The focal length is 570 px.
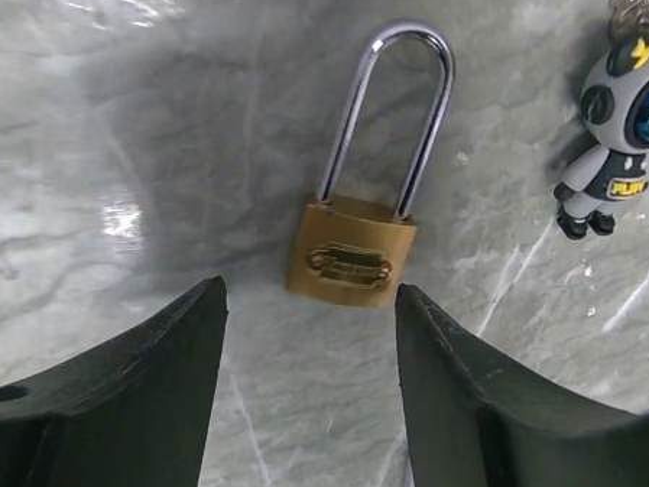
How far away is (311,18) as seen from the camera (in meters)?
0.130

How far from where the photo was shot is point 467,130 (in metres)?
0.148

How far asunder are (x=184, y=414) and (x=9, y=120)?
8.0 cm

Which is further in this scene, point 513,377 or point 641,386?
point 641,386

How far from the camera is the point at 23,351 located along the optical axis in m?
0.160

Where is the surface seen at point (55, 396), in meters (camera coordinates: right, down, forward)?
(-0.035, 0.020, 0.075)

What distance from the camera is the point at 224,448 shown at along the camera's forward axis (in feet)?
0.617

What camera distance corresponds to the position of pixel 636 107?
126 millimetres

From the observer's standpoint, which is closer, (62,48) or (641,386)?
(62,48)

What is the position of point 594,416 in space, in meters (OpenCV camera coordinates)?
(0.032, 0.020, 0.066)

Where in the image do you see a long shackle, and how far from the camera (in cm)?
(356, 255), 15.1 cm

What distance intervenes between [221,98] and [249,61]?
1.1cm

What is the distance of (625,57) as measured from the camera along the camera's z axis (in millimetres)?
123

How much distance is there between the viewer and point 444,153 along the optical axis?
15.0 cm

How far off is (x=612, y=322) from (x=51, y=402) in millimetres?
174

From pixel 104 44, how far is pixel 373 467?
160 mm

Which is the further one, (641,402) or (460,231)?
(641,402)

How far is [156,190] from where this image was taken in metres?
0.144
